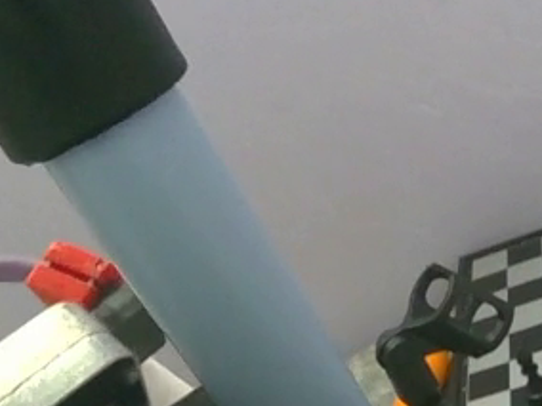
The depth of the point at (245, 389) is 0.12 meters.
The nearer to the camera, of the point at (77, 40) and the point at (357, 67), is the point at (77, 40).
Along the camera's viewing axis, the point at (327, 288) is 0.83 meters out.
In the real scene, the point at (224, 8) and the point at (357, 67) are separated by 0.12 meters, point to point.
The distance from the camera to the point at (495, 138) is 0.79 meters.
The depth of the point at (224, 8) is 0.74 meters.
The vector from the point at (495, 138) to the point at (327, 288) has a length of 0.22 meters.
Measured from the camera, the point at (63, 161) is 0.11 meters away.
